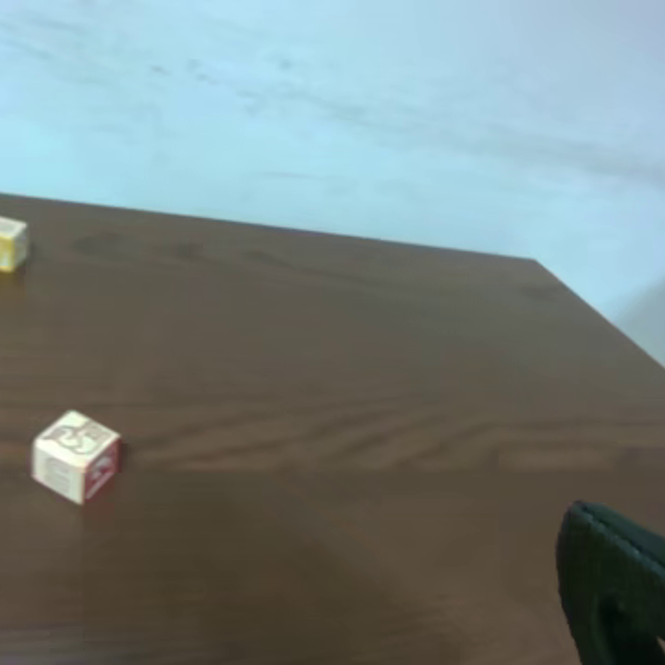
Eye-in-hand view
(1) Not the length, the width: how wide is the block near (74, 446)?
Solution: ~4.2 cm
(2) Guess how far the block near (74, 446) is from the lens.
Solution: ~29.3 cm
